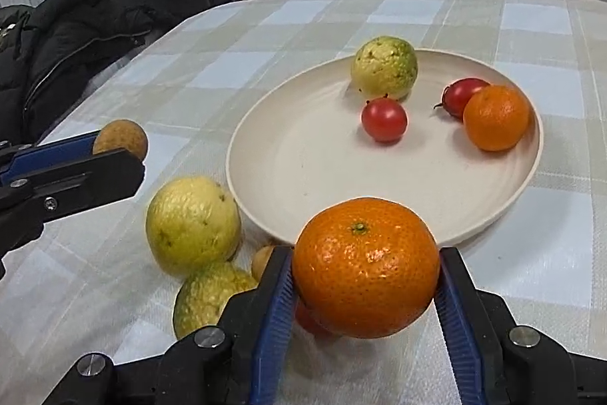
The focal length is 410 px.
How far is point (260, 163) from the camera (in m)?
0.269
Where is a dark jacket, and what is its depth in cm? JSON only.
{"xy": [80, 31], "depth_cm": 66.7}
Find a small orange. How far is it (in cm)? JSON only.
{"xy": [366, 257], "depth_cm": 9.9}
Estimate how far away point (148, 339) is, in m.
0.186
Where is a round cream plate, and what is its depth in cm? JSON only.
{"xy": [299, 154], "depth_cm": 27.9}
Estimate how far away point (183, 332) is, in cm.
14.8
